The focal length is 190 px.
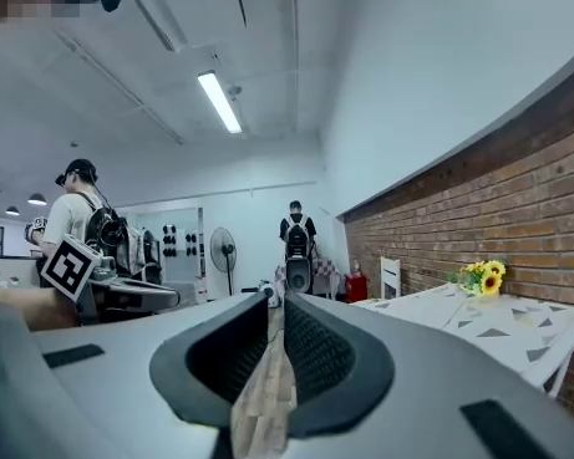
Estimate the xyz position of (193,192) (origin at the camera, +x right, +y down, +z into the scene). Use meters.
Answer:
(-1.884, -0.724, 3.473)

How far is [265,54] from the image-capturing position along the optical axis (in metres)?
1.679

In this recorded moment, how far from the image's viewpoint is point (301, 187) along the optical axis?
3.397 meters

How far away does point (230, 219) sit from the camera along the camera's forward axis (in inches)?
134.99

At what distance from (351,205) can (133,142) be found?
4.652 meters

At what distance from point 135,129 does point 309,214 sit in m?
3.903

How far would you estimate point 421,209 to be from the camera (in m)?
1.150

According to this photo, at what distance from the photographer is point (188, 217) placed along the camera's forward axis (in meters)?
3.760

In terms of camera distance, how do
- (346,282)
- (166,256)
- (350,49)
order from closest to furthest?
(350,49) → (346,282) → (166,256)

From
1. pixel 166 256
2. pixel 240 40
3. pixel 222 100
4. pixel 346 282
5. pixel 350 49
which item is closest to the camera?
pixel 350 49

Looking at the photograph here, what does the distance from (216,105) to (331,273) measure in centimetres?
286.3

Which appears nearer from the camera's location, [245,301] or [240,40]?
[245,301]

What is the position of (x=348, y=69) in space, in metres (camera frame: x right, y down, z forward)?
(0.650, -1.595, 1.459)

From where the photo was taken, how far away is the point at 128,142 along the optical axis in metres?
3.147

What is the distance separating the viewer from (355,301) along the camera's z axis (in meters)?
2.456

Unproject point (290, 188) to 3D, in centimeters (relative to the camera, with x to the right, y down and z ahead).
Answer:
(7.3, -75.6, 340.5)

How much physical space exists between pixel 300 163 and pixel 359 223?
1.649m

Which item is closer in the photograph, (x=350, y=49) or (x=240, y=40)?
(x=350, y=49)

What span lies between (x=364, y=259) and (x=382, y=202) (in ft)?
3.187

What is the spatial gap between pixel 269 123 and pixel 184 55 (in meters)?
1.883

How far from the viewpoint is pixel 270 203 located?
3408mm

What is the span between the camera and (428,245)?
1.117 meters

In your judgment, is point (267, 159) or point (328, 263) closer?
point (328, 263)
